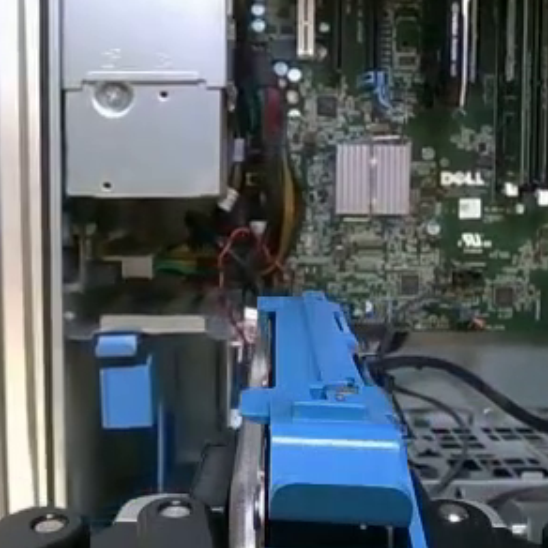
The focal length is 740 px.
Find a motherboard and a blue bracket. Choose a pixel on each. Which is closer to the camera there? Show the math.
Motherboard: at (524, 68), depth ≈ 43.7 cm
Blue bracket: at (126, 370), depth ≈ 31.2 cm
Depths: 31.2 < 43.7
Closer: blue bracket
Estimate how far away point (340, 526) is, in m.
0.10
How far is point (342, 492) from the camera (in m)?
0.09
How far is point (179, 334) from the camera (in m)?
0.32
